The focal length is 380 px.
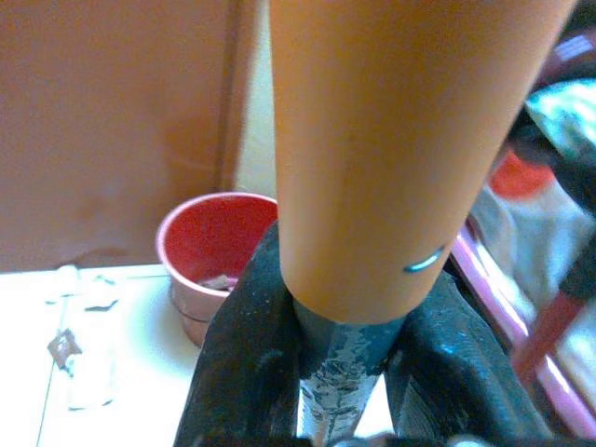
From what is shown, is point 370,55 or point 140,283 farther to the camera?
point 140,283

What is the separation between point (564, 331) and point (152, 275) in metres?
0.836

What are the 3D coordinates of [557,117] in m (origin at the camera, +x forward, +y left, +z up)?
(0.650, -0.441, 0.185)

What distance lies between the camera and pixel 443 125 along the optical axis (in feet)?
0.147

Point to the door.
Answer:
(102, 130)

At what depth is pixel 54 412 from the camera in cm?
67.7

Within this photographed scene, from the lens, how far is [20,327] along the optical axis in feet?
2.473

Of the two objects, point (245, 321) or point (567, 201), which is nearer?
point (245, 321)

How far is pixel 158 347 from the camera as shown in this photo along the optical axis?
79.9 centimetres

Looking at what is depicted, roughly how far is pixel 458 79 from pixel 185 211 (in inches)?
29.52

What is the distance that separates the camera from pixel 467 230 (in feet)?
2.660

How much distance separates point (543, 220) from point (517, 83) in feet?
2.440

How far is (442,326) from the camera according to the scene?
62mm

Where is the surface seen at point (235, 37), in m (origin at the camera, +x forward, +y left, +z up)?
(0.612, 0.111, 0.305)

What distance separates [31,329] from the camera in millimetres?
756

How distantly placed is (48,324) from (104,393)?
196 mm

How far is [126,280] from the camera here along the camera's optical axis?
34.57 inches

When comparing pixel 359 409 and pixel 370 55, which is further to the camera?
pixel 359 409
